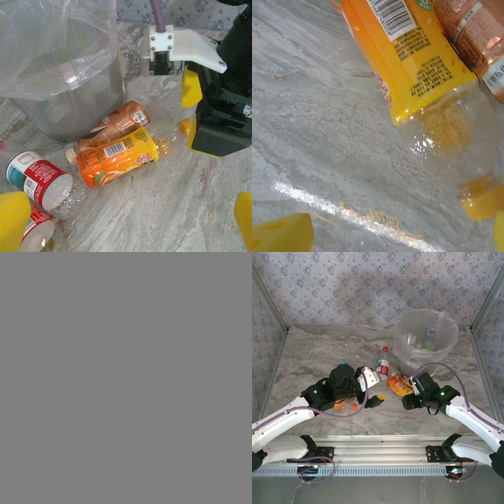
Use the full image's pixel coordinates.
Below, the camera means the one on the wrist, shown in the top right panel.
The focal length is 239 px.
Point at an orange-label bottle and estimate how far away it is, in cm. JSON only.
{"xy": [409, 56], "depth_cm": 13.7}
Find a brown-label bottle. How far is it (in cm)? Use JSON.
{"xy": [497, 36], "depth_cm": 13.4}
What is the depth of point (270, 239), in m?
0.069
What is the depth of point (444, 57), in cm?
13.7
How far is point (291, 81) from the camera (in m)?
0.212
